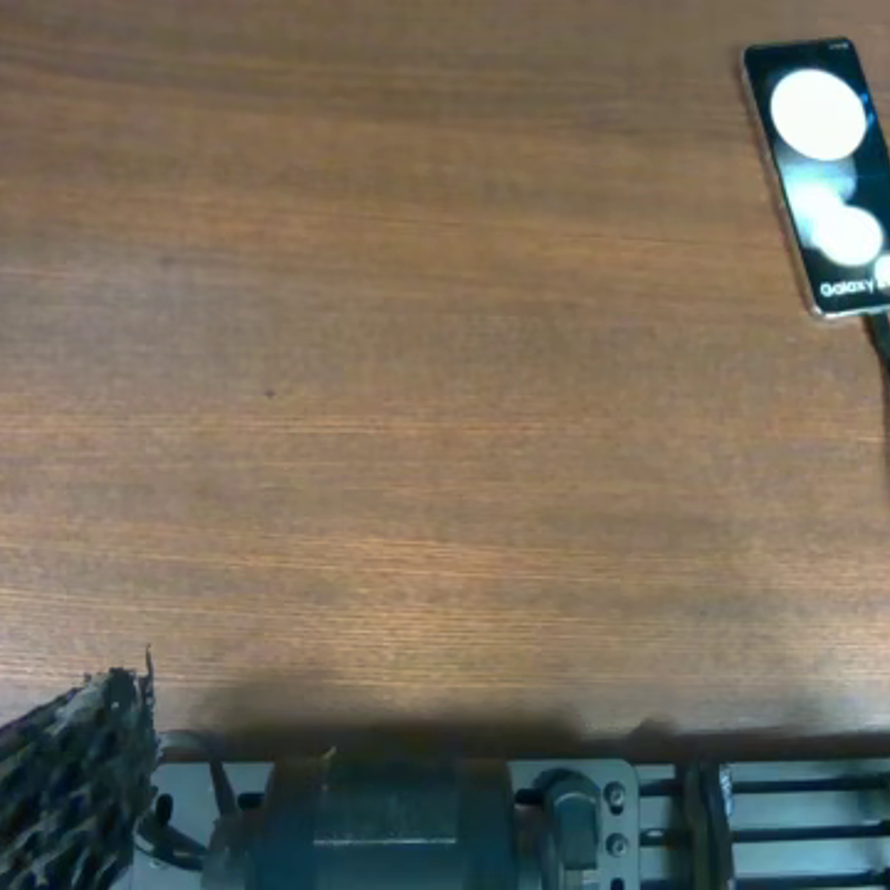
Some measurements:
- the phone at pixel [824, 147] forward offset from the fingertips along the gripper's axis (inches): 15.9
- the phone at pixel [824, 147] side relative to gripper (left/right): right
